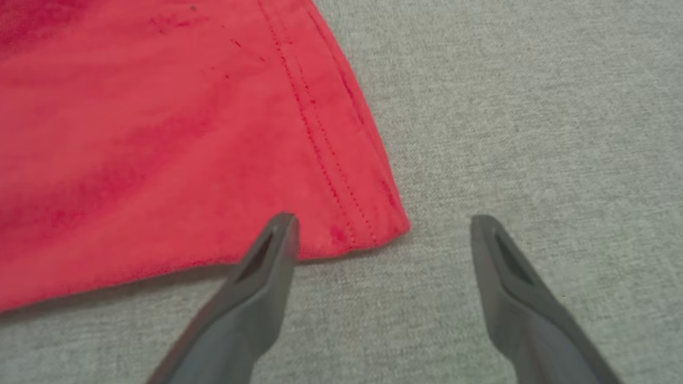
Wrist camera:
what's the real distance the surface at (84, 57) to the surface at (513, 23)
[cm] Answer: ~17.1cm.
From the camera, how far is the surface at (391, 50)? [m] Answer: ~0.167m.
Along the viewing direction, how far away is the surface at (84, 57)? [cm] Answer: ~16.8cm.
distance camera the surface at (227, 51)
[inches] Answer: ~6.5in.
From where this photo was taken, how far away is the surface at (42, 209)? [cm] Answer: ~12.5cm.
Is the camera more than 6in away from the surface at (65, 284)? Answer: Nope.
